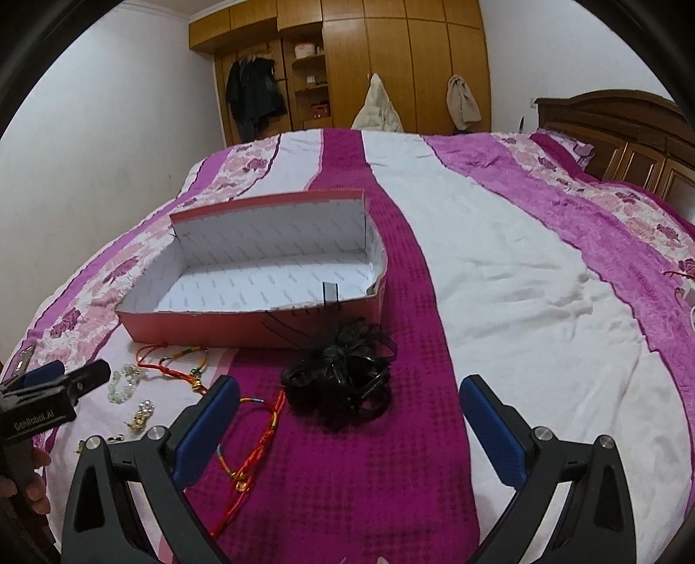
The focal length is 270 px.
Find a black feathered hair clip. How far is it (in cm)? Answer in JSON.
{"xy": [339, 382], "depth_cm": 15.2}
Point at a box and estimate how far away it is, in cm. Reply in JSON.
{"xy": [247, 271], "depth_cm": 32.3}
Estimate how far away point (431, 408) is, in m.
0.16
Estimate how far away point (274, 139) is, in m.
1.07
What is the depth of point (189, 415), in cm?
7.2
